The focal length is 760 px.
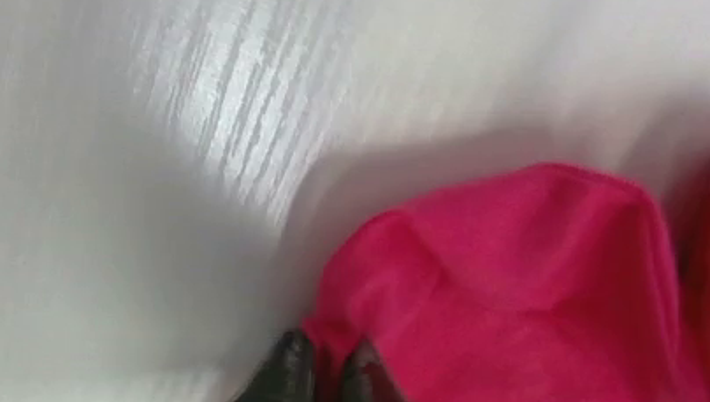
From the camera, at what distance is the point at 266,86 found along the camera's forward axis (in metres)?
0.123

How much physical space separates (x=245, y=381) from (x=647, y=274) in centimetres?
8.7

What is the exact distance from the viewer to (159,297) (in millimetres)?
130

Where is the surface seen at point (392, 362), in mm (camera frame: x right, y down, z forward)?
(7, 32, 151)

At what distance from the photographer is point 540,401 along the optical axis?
16.6 cm

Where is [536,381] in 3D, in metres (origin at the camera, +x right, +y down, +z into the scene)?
(0.040, 0.040, 0.165)

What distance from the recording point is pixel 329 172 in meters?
0.136

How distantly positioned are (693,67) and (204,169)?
0.358ft

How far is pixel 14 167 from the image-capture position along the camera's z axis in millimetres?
110

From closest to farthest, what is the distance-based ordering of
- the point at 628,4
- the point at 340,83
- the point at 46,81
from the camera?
the point at 46,81 → the point at 340,83 → the point at 628,4

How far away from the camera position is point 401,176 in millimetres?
144

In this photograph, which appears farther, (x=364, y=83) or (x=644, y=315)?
(x=644, y=315)

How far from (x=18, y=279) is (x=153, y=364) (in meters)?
0.030

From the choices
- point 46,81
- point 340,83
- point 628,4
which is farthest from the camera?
point 628,4

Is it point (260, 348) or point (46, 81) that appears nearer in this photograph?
point (46, 81)

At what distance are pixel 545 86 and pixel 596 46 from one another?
0.51 inches

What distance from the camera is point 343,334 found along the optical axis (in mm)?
141

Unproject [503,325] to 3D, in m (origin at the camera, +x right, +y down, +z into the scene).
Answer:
(0.031, 0.027, 0.161)

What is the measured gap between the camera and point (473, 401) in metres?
0.162

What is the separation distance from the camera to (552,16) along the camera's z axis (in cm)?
14.4

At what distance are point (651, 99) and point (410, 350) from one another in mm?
74

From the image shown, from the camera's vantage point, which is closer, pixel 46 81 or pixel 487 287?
pixel 46 81
